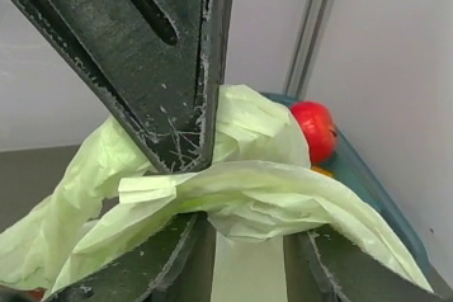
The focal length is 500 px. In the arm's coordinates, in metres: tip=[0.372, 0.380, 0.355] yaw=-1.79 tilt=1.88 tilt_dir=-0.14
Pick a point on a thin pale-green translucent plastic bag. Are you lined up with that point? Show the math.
Thin pale-green translucent plastic bag: at (259, 193)
Where the gripper would land, going straight down: (248, 202)
Error right in the picture ≈ -0.002 m
Error up in the picture ≈ -0.026 m
Picture right, in the arm's axes = (cos(yaw), sin(yaw)) = (cos(-1.79), sin(-1.79)) = (-0.217, -0.976)
Picture up, in the arm's axes = (-sin(yaw), cos(yaw)) = (0.976, -0.217)
Move = error right × picture right + error up × picture up = -0.002 × (-0.217, -0.976) + (-0.026) × (0.976, -0.217) = (-0.025, 0.008) m
New position = tip + move = (0.372, 0.380) + (-0.025, 0.008) = (0.347, 0.388) m
Length of the move = √((-0.025)² + 0.008²) = 0.026 m
Lined up (within 0.02 m)? 0.026 ≥ 0.02, so no
